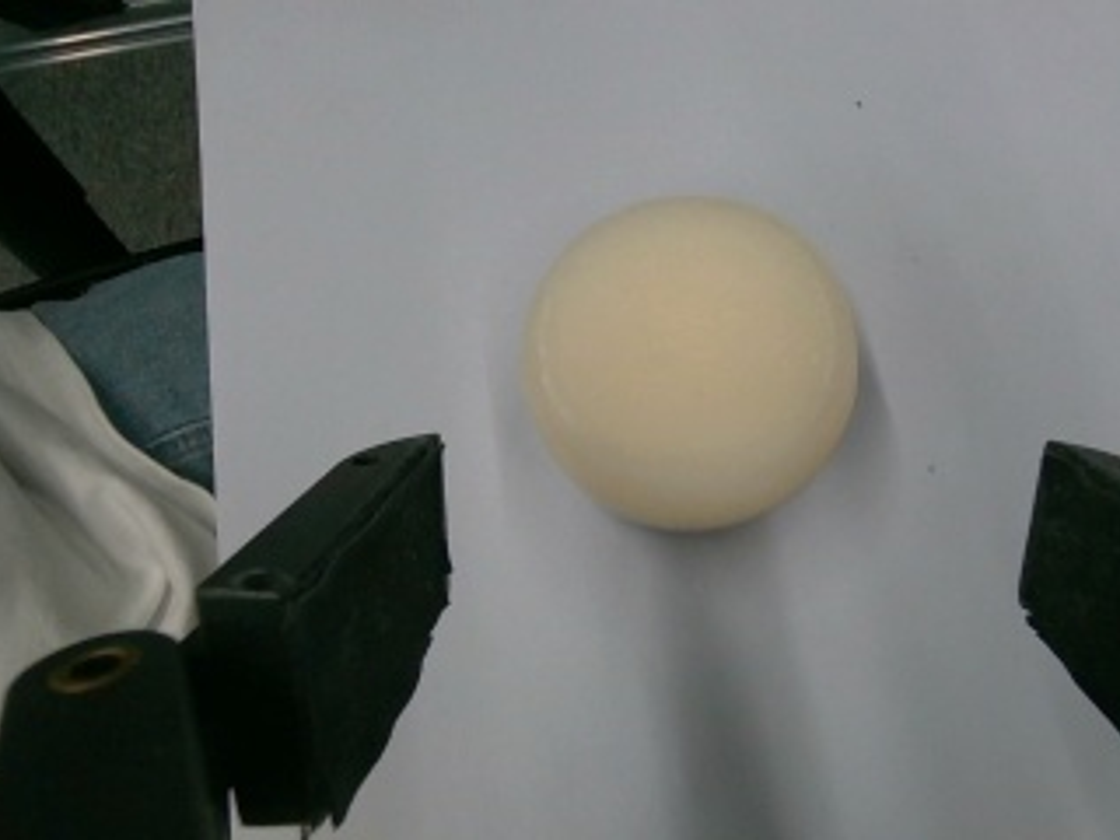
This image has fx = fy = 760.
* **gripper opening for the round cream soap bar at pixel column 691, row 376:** 6.2 cm
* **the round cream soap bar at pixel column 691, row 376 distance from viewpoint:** 13.8 cm
